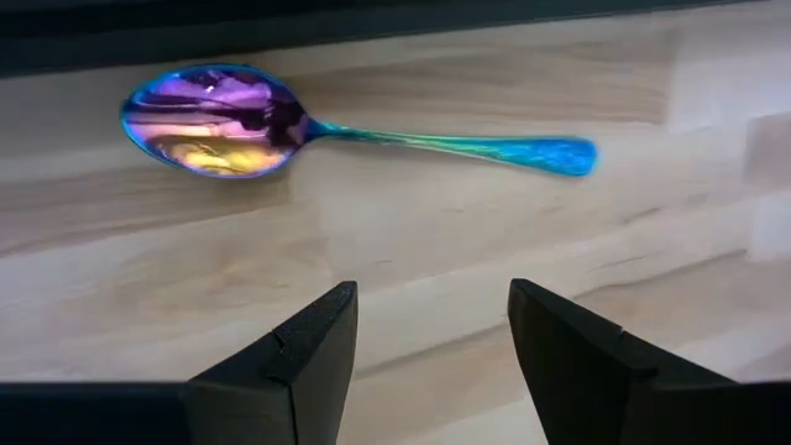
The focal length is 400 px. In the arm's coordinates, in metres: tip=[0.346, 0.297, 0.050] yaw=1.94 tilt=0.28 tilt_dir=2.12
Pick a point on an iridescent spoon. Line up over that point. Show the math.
Iridescent spoon: at (223, 120)
Where the gripper would land: (386, 233)
Gap right in the picture ≈ -0.054 m
Gap up in the picture ≈ 0.047 m
Picture right, in the arm's axes = (cos(yaw), sin(yaw)) = (cos(1.94), sin(1.94)) = (-0.361, 0.933)
Picture up, in the arm's axes = (-sin(yaw), cos(yaw)) = (-0.933, -0.361)
Move = gap right × picture right + gap up × picture up = -0.054 × (-0.361, 0.933) + 0.047 × (-0.933, -0.361) = (-0.024, -0.067) m
New position = tip + move = (0.346, 0.297) + (-0.024, -0.067) = (0.322, 0.230) m
Length of the move = √((-0.024)² + (-0.067)²) = 0.071 m
Already lined up (within 0.02 m)? 0.071 ≥ 0.02, so no
